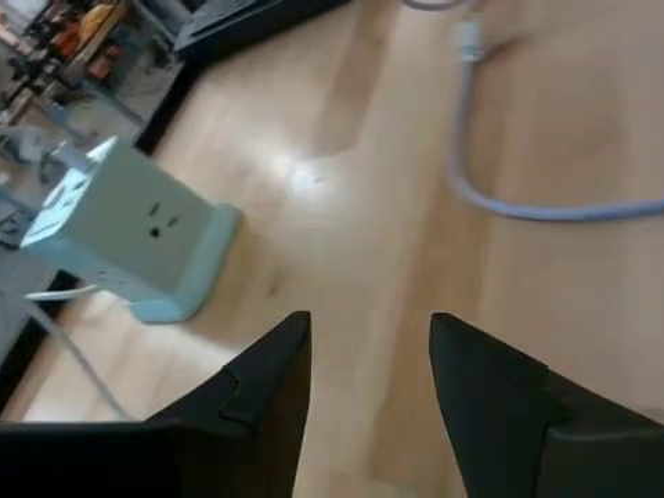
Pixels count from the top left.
Assess if the pale cube outlet at (129,234) is at a larger distance from the camera than point (444,458).
(A) No (B) Yes

(B) Yes

Identify the one closer to the camera: point (364,79) or point (15,42).
(A) point (364,79) (B) point (15,42)

(A) point (364,79)

Which would the camera see as farther away: point (335,176) or point (342,313)?
(A) point (342,313) (B) point (335,176)

(B) point (335,176)

how far away is point (444,458) from the pale cube outlet at (129,234)
(A) 20 centimeters (B) 42 centimeters

(A) 20 centimeters

Give me the depth of point (386,144).
(A) 24 centimeters (B) 12 centimeters (C) 104 centimeters (D) 50 centimeters

(A) 24 centimeters

How far does point (150,385) lie from the point of view of this shot?
(A) 26 centimeters (B) 12 centimeters

(A) 26 centimeters

Could you work out the distance between point (15,42) and point (364,79)?
(A) 418 centimeters (B) 296 centimeters

(A) 418 centimeters

If I drew a straight line from point (342,313) to point (386,144), how long would it be?
(A) 10 centimeters (B) 5 centimeters

(A) 10 centimeters

